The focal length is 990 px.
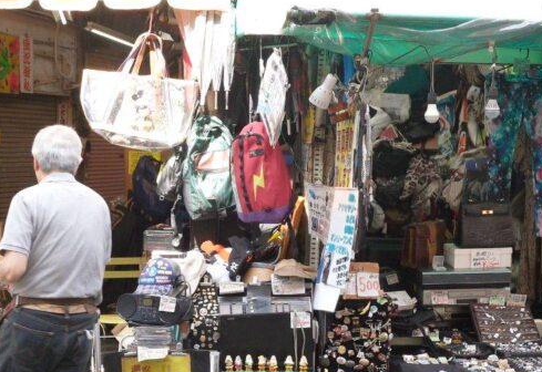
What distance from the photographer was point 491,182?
710 centimetres

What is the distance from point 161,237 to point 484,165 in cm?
234

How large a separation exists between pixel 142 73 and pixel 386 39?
7.78 ft

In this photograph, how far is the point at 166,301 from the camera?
590 centimetres

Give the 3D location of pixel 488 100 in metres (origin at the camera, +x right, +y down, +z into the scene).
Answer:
(1.47, -0.59, 6.62)

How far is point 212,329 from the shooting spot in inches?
238

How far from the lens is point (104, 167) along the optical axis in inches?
514

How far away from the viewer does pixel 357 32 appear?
6.05 meters

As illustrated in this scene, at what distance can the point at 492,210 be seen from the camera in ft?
22.4

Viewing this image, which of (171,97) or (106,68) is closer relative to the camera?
(171,97)

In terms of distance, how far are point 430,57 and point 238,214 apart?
166 cm

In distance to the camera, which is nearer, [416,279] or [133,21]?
[416,279]

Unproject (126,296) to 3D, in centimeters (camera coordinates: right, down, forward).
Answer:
(-83, 64, 596)

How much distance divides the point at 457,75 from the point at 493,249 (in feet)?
4.89

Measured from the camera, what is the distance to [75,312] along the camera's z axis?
17.6ft

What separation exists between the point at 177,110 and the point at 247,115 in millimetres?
764

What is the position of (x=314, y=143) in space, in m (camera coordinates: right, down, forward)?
(0.30, -0.29, 6.77)

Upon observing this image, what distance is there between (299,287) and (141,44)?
6.01ft

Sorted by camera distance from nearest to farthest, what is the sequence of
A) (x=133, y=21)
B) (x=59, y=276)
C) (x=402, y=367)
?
(x=59, y=276), (x=402, y=367), (x=133, y=21)

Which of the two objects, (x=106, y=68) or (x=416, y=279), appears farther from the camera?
(x=106, y=68)

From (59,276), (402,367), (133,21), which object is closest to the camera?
(59,276)

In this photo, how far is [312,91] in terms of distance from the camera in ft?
22.6

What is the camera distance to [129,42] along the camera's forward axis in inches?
394
